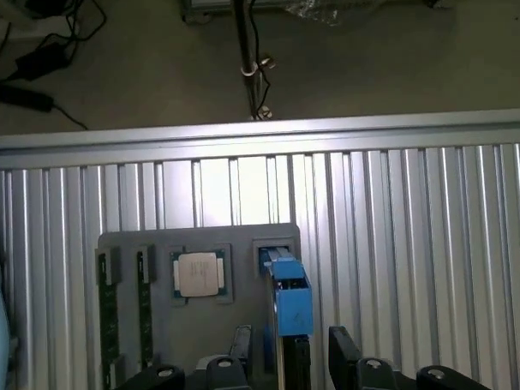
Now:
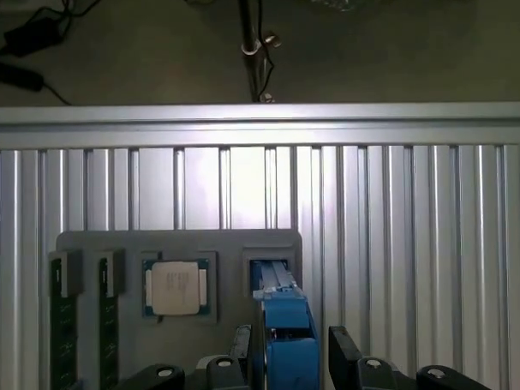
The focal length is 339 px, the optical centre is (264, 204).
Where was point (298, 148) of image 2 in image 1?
[293, 156]
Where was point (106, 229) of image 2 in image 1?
[138, 229]
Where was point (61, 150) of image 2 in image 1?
[98, 166]
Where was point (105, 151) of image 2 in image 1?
[135, 165]
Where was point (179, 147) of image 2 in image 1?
[195, 159]
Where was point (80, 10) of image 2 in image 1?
[85, 35]
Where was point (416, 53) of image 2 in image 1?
[402, 62]
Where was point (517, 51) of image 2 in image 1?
[496, 56]
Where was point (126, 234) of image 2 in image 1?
[155, 232]
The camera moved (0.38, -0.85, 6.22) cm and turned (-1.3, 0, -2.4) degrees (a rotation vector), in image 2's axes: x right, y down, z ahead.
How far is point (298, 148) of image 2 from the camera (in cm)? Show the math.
Match in image 1: (293, 156)
Lens distortion: small
With the camera's turn undone = (293, 156) rotated by (1.3, 0, 2.4) degrees = (295, 149)
Shift in x = 295 - 298 = -3 px, too small to triangulate
Depth ≈ 29.1 cm
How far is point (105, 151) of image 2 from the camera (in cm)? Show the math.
Match in image 1: (135, 165)
Lens distortion: small
With the camera's turn undone = (135, 165) rotated by (1.3, 0, 2.4) degrees = (137, 152)
Shift in x = 137 - 105 = 32 px
Pixels from centre = 137 - 264 = -127 px
Depth = (focal length · move right - pixels from centre · move ahead) / shift = (339 · 0.38 - (-127) · 6.22) / 32 = (128.82 - (-789.94)) / 32 = 918.76 / 32 = 28.7 cm
